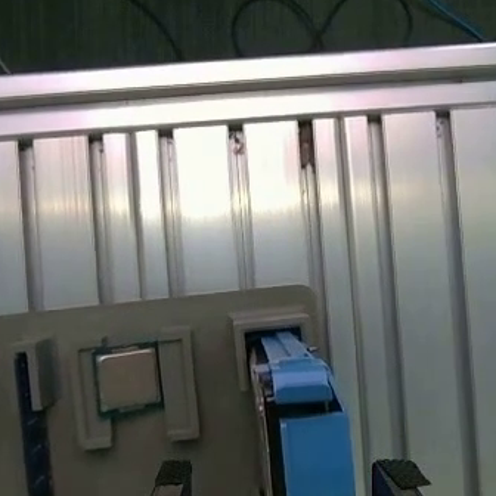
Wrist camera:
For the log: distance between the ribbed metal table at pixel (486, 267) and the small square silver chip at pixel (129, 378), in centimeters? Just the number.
21.0

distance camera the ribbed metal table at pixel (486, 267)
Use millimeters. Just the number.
336

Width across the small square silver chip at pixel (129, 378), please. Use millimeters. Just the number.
32

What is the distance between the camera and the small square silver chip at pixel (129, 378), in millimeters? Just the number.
311

